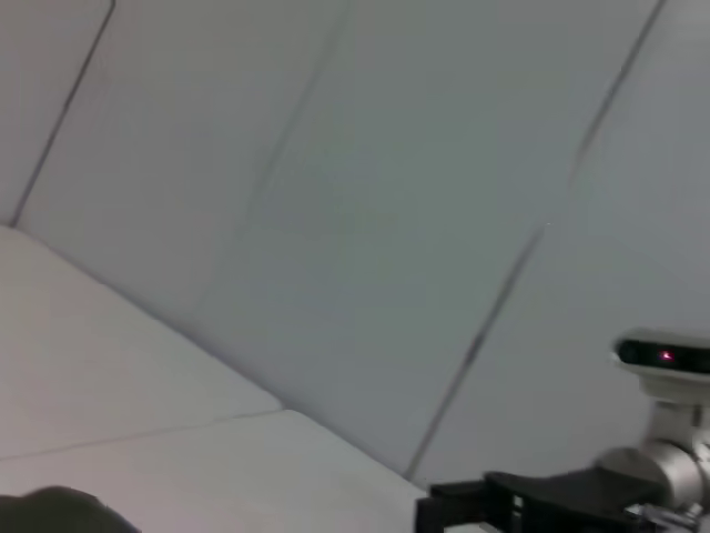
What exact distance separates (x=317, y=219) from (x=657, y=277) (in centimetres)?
41.6

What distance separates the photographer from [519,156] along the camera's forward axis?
2.656ft

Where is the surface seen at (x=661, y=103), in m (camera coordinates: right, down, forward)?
(0.348, -0.185, 0.757)

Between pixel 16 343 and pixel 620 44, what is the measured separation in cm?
72.4

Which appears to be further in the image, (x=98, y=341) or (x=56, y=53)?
(x=56, y=53)

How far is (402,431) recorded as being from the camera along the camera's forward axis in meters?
0.84

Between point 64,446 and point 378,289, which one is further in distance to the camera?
point 378,289

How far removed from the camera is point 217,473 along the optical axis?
24.12 inches

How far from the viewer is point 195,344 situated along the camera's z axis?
953mm

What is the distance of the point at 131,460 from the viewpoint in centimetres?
55.8

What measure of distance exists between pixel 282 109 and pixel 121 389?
0.44m

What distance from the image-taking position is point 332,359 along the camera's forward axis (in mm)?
880

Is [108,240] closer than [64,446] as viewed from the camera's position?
No

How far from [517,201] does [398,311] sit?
0.20m

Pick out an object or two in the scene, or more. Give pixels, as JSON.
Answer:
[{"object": "shirt", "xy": [56, 512]}]

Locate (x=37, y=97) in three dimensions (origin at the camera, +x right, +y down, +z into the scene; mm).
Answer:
(-450, -252, 989)

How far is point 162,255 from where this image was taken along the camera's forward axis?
984 mm

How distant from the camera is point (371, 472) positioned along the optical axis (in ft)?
2.60
